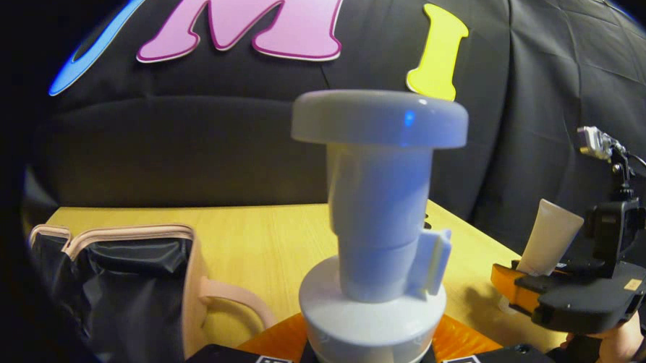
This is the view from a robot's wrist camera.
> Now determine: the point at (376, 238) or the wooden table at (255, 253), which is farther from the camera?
The wooden table
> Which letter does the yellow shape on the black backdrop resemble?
The yellow shape resembles the letter I.
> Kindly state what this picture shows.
The picture shows a pale cylindrical object in front of a wooden table holding a black and pink bag, with black fabric and colourful letters behind it.
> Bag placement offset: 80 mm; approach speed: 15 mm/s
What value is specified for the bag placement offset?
The specified bag placement offset is 80 mm.
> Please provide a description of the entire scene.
A pale cylindrical object with a wide, flat top stands prominently in the foreground, in front of a light wooden table. A black bag with pink trim and a pink handle is on the left, while a dark and orange gripping device is beside a white tube on the right. Black fabric hangs behind the table, with large colourful letters on it.
